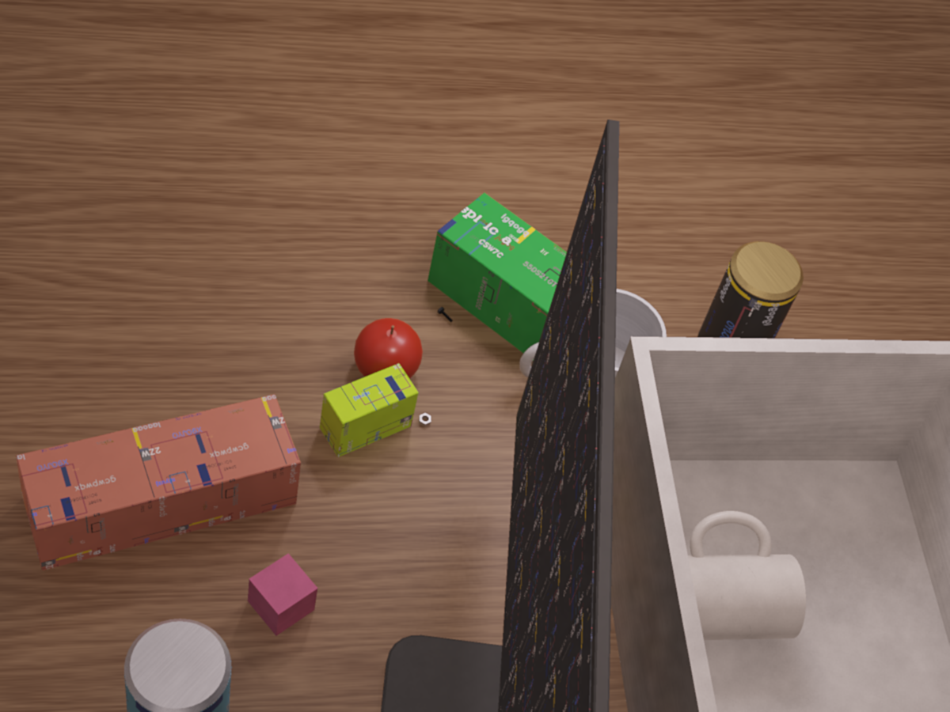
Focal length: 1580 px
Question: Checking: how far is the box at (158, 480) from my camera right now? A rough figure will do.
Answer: That's 1.2 meters.

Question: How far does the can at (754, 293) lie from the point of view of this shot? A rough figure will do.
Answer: The camera is 1.4 meters from the can at (754, 293).

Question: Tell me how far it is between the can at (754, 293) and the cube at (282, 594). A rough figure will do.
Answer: About 0.5 meters.

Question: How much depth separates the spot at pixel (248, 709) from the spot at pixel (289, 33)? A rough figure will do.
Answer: Just about 0.4 meters.

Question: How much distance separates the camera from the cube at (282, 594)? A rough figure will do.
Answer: About 1.2 meters.

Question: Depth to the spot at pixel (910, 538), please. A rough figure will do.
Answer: Approximately 1.4 meters.

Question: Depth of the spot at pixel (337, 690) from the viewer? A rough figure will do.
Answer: Roughly 1.2 meters.

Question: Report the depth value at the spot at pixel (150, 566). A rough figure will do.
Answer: The depth is 1.3 meters.

